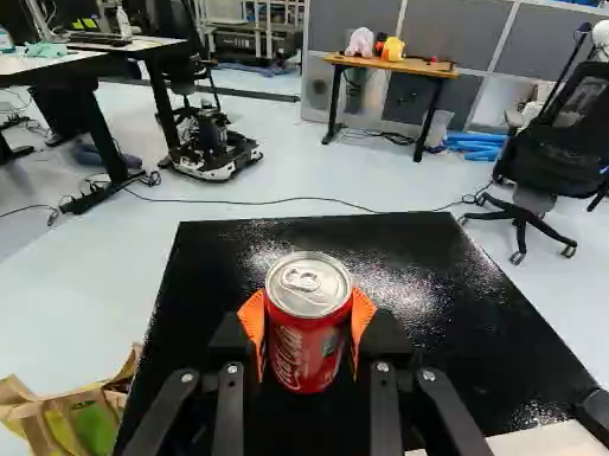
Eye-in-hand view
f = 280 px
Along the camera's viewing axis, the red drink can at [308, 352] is 7 inches out.
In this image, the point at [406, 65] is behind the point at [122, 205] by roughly 20 inches.
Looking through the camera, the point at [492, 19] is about 95 inches away.
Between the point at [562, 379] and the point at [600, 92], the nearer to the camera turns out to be the point at [562, 379].
